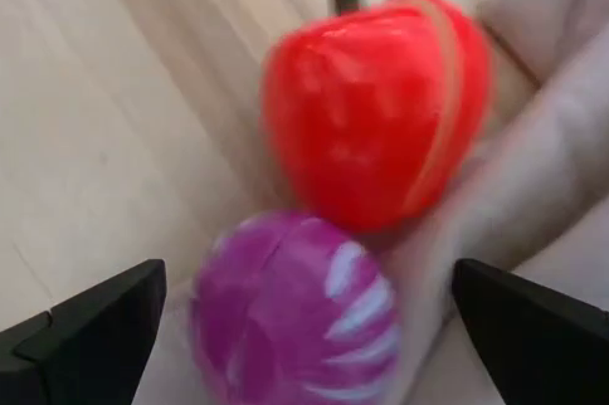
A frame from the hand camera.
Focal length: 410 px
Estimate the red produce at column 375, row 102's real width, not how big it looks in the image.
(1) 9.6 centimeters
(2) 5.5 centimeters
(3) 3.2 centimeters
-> 2
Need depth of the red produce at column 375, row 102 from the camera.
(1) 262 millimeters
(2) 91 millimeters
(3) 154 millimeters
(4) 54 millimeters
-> 2
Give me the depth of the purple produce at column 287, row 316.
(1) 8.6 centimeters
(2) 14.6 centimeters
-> 1
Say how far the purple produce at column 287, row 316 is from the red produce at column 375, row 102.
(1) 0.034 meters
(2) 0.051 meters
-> 2
